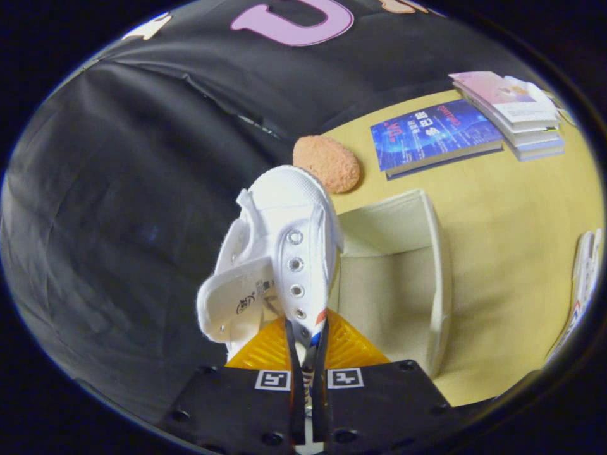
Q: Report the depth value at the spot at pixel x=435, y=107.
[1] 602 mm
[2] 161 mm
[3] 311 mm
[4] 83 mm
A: [3] 311 mm
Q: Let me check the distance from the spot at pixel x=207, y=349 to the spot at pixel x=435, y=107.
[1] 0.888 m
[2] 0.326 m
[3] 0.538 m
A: [1] 0.888 m
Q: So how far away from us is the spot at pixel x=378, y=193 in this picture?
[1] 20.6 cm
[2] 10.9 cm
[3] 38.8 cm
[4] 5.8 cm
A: [3] 38.8 cm
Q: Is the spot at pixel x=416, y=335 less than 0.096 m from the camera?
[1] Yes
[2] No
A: [2] No
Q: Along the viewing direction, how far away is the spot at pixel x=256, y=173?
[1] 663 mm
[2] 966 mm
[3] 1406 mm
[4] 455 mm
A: [1] 663 mm
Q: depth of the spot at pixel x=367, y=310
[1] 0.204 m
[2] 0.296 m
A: [2] 0.296 m
